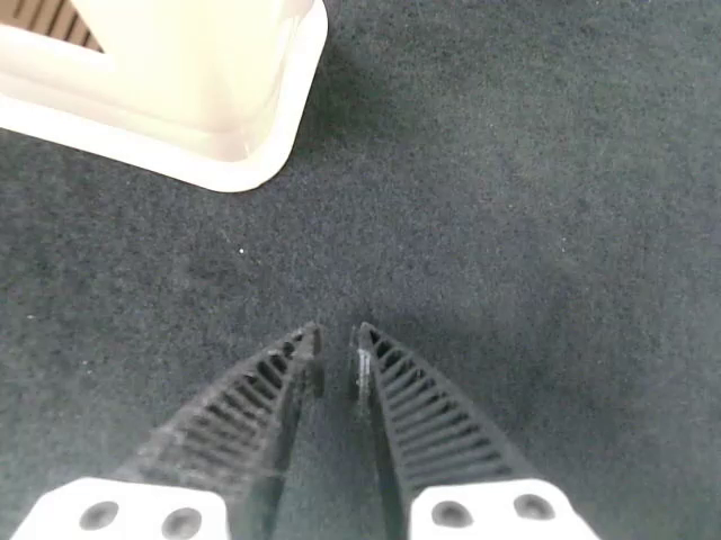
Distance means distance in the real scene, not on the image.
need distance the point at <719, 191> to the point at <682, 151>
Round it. 2 cm
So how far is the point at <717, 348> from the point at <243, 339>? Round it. 14 cm
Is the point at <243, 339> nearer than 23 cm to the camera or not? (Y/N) Y
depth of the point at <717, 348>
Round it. 15 cm
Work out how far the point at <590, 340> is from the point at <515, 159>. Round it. 6 cm
